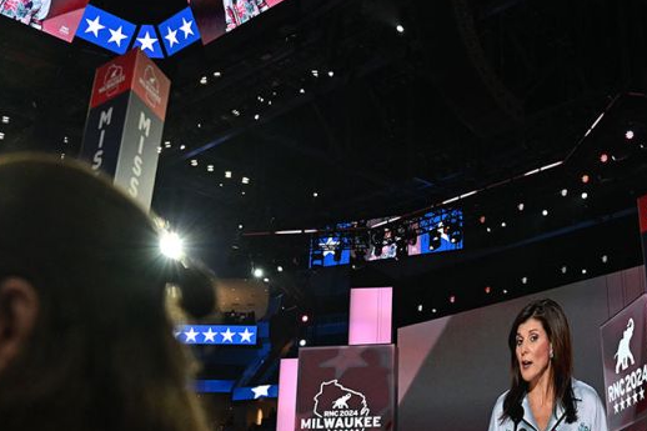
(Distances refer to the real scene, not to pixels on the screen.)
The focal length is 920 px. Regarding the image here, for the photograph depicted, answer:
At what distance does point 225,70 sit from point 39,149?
311 centimetres

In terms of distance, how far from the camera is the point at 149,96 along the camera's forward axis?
6253mm

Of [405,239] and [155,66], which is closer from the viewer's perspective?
[155,66]

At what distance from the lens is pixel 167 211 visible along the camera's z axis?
2094cm

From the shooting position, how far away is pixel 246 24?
32.2 feet

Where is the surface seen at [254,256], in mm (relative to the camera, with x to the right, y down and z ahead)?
(-1363, 822, 19569)

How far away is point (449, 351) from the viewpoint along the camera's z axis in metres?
17.9

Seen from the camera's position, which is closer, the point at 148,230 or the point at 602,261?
the point at 148,230

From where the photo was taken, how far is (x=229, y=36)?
10118 mm

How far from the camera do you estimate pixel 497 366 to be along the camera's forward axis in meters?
16.9

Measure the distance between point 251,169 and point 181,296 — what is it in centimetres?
1697

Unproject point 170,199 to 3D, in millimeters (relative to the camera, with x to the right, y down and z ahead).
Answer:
(-3184, -382, 20436)

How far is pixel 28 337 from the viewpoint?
143 cm

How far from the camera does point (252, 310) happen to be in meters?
34.7

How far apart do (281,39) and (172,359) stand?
11.4 metres

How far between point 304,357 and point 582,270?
215 inches

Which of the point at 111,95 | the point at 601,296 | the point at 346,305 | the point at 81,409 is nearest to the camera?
the point at 81,409

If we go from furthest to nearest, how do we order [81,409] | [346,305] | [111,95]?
[346,305], [111,95], [81,409]

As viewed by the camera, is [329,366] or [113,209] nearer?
[113,209]

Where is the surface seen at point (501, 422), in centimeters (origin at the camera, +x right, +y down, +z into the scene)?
(317, 366, 1634)

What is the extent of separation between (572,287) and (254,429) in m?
16.0

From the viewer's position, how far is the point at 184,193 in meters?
20.1

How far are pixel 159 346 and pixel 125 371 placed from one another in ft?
0.32
